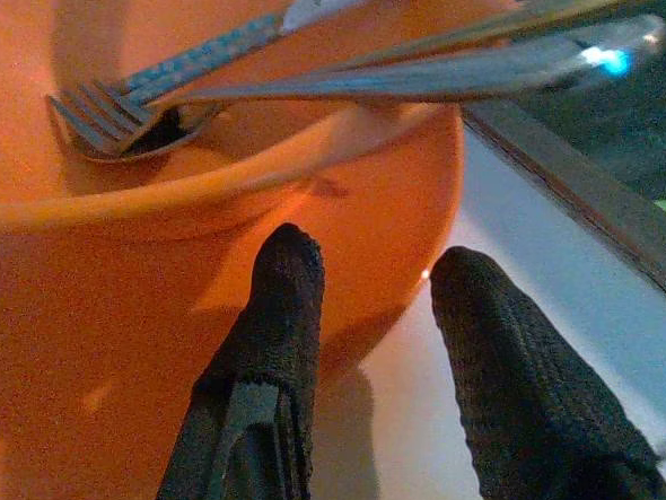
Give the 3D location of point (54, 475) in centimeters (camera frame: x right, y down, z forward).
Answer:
(-5.3, 4.3, 8.9)

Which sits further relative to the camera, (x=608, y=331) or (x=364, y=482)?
(x=608, y=331)

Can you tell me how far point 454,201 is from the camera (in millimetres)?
143

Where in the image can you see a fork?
(146,90)

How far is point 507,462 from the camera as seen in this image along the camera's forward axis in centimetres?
6.5

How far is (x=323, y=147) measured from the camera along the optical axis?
7.9cm

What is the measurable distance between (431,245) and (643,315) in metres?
0.067

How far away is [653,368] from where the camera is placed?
121mm

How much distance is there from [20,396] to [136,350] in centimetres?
2.4

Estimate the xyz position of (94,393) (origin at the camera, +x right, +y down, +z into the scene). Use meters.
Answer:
(-0.053, 0.032, 0.103)

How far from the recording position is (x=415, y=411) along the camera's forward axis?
4.29 inches

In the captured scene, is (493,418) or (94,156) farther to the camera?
(94,156)

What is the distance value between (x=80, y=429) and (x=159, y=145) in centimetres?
10.0

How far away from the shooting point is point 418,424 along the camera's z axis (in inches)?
4.22

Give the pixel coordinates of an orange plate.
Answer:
[393,233]

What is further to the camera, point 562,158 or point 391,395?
point 562,158

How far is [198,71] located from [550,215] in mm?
136

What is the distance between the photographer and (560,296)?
13.7cm

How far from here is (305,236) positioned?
9.6 centimetres
